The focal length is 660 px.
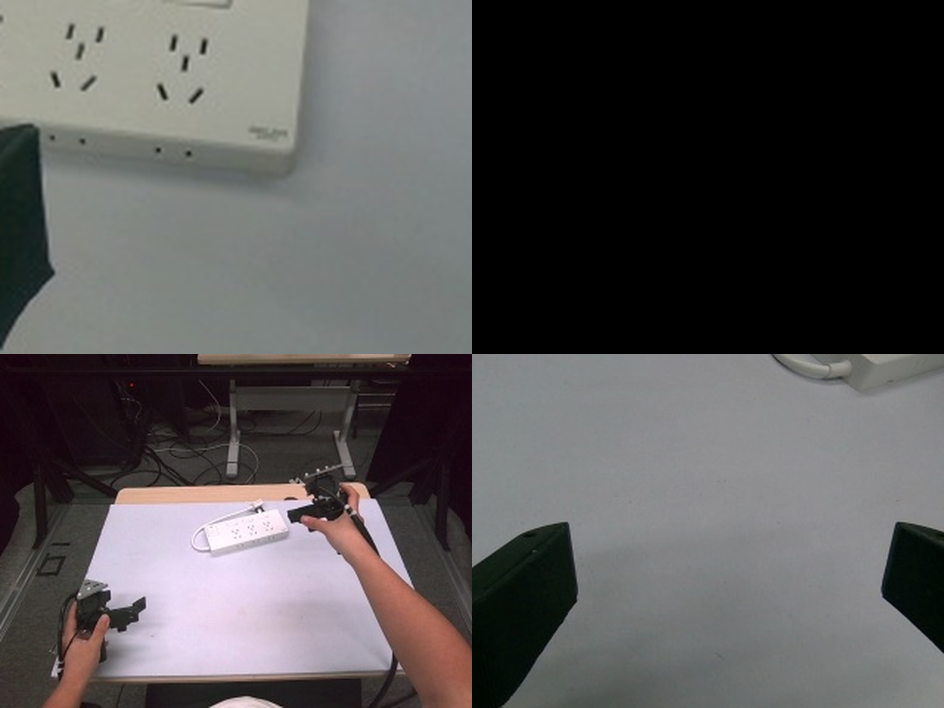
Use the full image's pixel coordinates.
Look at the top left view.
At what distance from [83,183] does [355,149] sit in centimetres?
11.4

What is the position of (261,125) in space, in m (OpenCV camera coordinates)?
(0.010, -0.020, 0.256)

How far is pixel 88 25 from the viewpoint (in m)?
0.27

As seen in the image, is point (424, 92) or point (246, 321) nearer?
point (246, 321)

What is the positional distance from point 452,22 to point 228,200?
0.14m

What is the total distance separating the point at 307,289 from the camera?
25.8 cm

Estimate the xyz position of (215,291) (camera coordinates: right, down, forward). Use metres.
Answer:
(-0.007, 0.044, 0.258)

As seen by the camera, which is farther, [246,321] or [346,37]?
[346,37]

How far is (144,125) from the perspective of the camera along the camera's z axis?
0.843 feet

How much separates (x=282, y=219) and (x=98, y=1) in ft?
0.40

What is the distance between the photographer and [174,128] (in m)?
0.26

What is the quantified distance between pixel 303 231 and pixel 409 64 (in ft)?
0.30

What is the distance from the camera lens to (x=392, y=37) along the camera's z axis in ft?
0.97

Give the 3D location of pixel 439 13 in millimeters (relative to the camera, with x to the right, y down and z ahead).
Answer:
(97, -77, 302)

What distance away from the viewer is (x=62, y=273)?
0.26m

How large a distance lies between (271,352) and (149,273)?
0.180 ft

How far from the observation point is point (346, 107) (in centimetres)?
28.5

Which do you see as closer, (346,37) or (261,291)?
(261,291)

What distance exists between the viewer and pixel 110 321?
0.836ft

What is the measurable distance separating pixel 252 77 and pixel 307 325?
0.324 feet

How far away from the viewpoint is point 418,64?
0.29 meters
